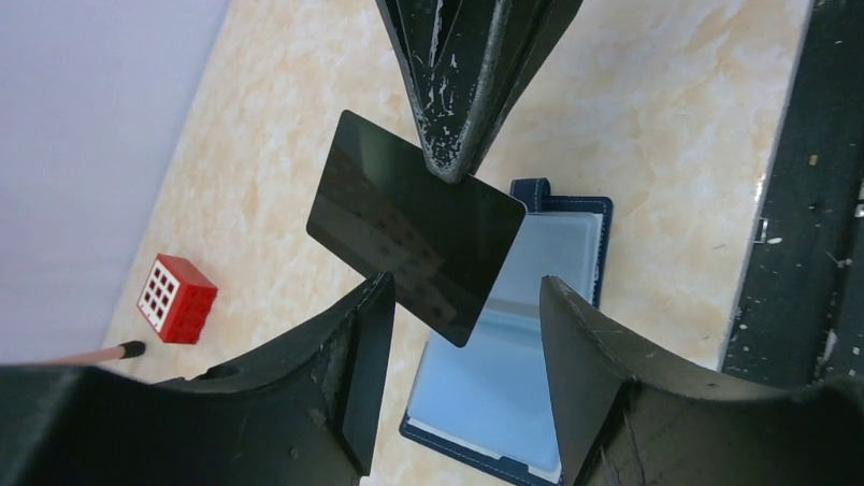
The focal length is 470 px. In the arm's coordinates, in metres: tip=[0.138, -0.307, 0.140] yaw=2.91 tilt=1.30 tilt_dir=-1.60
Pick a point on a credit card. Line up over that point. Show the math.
Credit card: pixel (417, 229)
Going straight down, the gripper lands at: (463, 288)
Offset right in the image ≈ -0.014 m
Offset up in the image ≈ 0.020 m
Image right, in the arm's axes = (cos(yaw), sin(yaw)) = (cos(2.91), sin(2.91)) = (-0.973, 0.230)
Image up, in the arm's axes = (-sin(yaw), cos(yaw)) = (-0.230, -0.973)
Move = offset right × image right + offset up × image up = -0.014 × (-0.973, 0.230) + 0.020 × (-0.230, -0.973) = (0.009, -0.023) m
Goal = tip + move = (0.138, -0.307) + (0.009, -0.023) = (0.147, -0.330) m
Length of the move = √(0.009² + (-0.023)²) = 0.025 m
Lined up already (within 0.02 m)? 0.025 ≥ 0.02, so no
